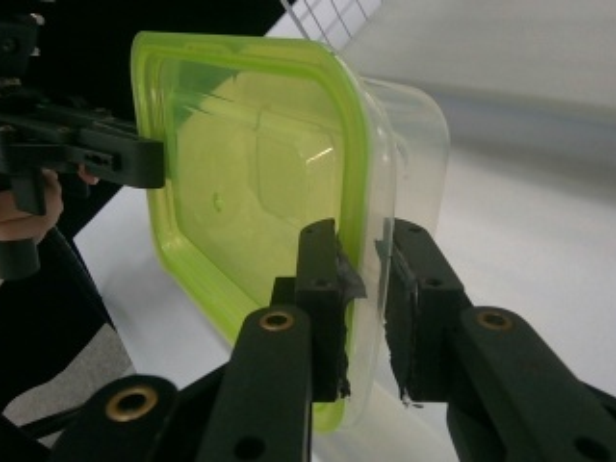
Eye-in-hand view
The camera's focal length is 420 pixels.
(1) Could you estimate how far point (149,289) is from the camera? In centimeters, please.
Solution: 37.2
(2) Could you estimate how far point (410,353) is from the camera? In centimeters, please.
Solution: 7.4
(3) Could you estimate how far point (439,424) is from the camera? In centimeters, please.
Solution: 19.1
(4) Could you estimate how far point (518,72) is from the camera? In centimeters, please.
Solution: 26.7
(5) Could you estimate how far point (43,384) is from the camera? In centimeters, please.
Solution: 129.5
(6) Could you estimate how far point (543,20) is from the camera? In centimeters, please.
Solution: 27.9
